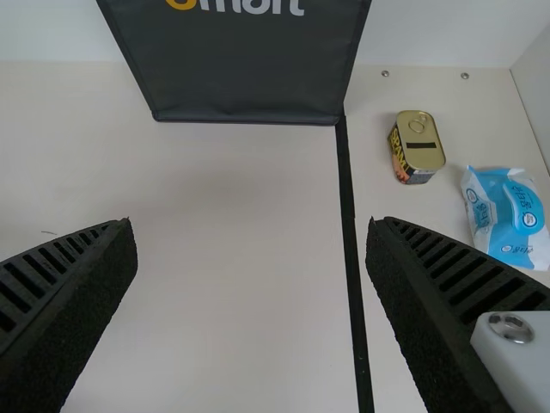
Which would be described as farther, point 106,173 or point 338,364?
point 106,173

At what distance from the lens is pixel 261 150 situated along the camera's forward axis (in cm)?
52.0

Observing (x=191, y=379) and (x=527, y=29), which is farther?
(x=527, y=29)

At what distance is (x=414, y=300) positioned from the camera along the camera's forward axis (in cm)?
7.9

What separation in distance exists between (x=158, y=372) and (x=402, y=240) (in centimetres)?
38.3

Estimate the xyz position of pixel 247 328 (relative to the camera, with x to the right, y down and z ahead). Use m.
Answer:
(-0.035, 0.149, 0.410)

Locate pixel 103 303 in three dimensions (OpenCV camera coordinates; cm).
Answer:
(-4.6, 2.6, 9.0)

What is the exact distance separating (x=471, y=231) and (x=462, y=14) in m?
0.337

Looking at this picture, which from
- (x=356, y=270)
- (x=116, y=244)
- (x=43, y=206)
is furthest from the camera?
(x=43, y=206)

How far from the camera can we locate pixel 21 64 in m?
0.590

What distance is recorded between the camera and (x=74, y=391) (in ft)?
1.244

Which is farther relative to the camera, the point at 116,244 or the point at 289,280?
the point at 289,280

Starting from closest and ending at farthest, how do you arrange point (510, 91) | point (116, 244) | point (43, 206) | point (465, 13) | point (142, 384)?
1. point (116, 244)
2. point (142, 384)
3. point (43, 206)
4. point (465, 13)
5. point (510, 91)

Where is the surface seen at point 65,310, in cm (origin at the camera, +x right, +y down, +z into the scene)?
(-4.6, 2.3, 7.3)

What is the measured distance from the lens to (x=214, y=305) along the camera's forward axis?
16.56 inches

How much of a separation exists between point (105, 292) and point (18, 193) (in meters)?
0.512

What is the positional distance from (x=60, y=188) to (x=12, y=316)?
49.6cm

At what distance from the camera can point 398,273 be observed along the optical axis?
89 millimetres

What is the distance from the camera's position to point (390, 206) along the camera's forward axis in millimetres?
482

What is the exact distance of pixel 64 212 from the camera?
47.2 centimetres

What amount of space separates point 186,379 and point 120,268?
341 mm

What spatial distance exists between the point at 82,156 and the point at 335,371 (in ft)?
1.536

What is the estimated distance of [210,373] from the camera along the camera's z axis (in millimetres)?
388
